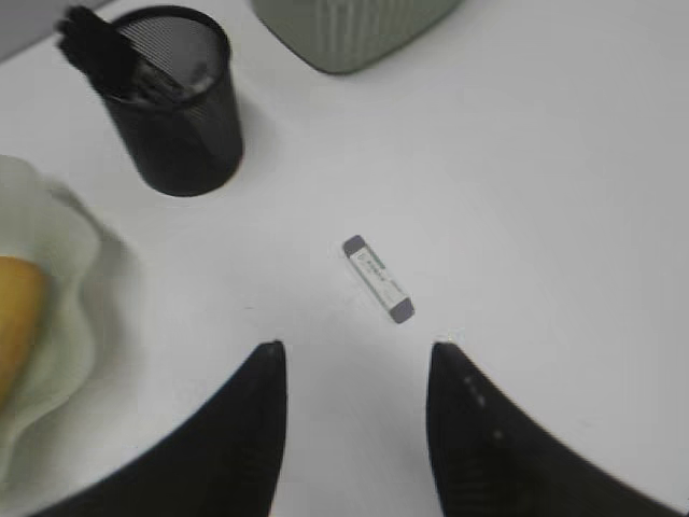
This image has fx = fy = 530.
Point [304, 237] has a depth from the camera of 0.372 m.
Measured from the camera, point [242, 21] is 0.458 m away.
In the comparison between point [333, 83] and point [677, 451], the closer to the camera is point [677, 451].
